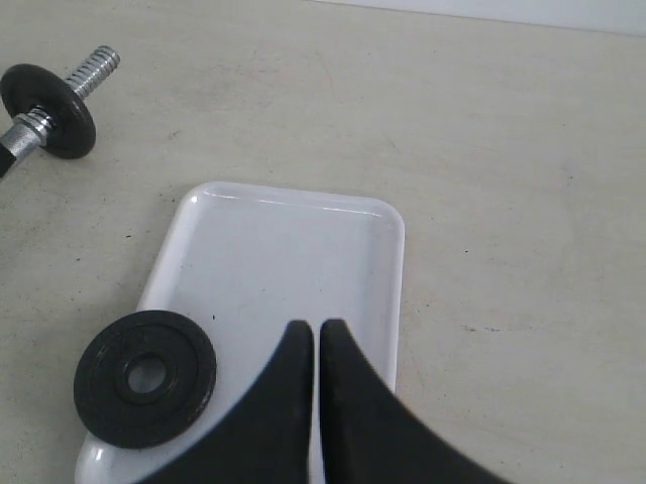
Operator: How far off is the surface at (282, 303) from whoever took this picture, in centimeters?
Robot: ~38.9 cm.
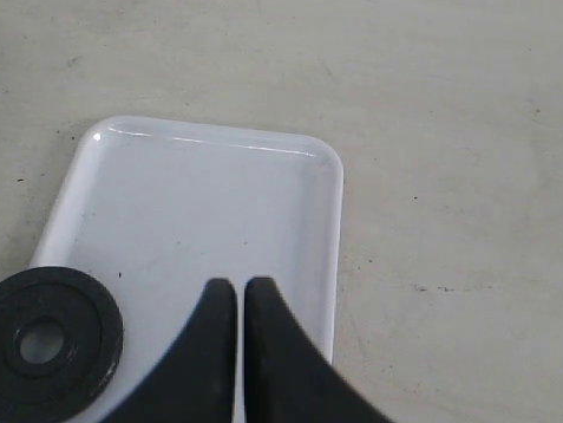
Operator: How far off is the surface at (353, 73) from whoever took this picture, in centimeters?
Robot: ~47.1 cm.
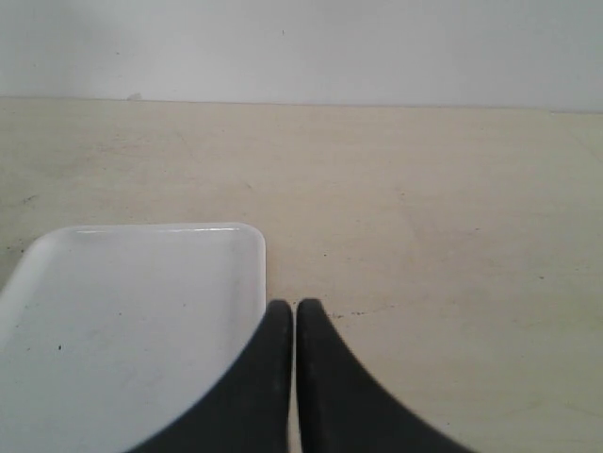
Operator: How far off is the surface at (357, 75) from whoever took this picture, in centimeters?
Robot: ~62.9 cm.
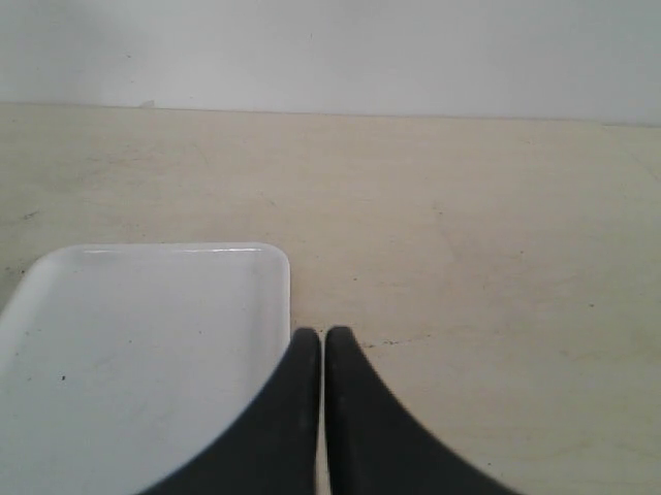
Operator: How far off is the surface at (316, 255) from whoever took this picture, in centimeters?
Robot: ~42.7 cm.
